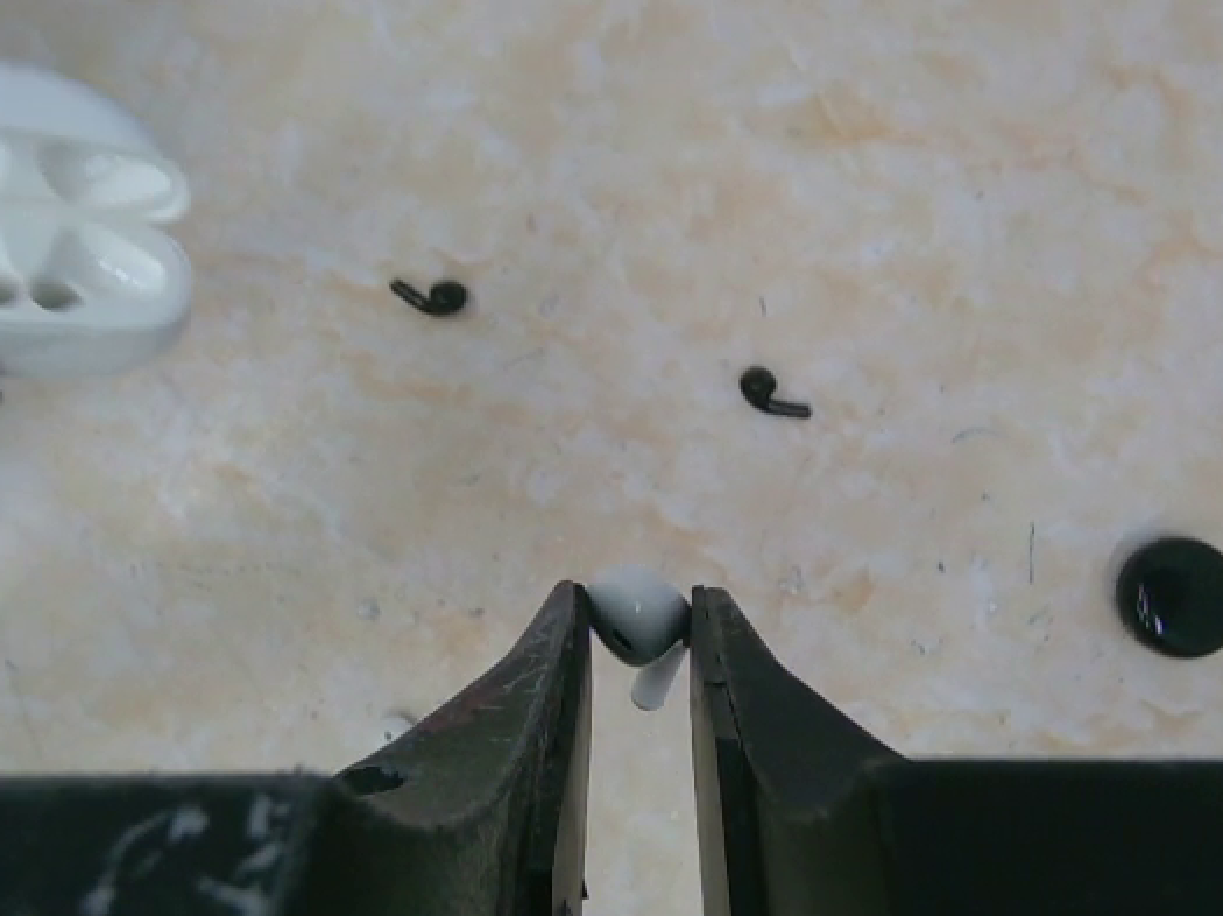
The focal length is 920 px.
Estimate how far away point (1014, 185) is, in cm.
40.4
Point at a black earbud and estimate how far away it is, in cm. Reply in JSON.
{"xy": [755, 383], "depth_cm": 38.0}
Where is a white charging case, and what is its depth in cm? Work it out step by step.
Location: (57, 273)
Edge pixels: (60, 78), (60, 374)
Size in the image = 374 - 78 = 296 px
Real size ≈ 4.8 cm
Depth = focal length × real size / size in the image = 920 × 4.8 / 296 = 14.9 cm
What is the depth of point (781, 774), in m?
0.074
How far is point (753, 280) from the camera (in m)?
0.393
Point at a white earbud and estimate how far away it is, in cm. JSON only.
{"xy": [641, 616], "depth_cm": 13.7}
